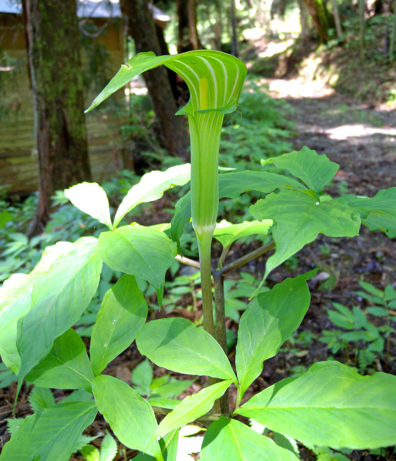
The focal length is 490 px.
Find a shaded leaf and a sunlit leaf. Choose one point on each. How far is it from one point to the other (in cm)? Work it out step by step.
Shaded leaf: at (57, 298), depth ≈ 35.8 cm
Sunlit leaf: at (152, 188), depth ≈ 44.0 cm
Offset in the image plane ≈ 10.7 cm
Depth offset = 44.0 − 35.8 = 8.2 cm
Total distance = √(offset in the image plane² + depth offset²) = √(10.7² + 8.2²) = 13.5 cm
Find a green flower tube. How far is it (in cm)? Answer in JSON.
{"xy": [204, 132], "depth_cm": 36.0}
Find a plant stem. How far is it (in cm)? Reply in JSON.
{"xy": [220, 331], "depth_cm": 42.6}
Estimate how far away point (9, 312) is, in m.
0.382
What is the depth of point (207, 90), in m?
0.341
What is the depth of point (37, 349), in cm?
33.6
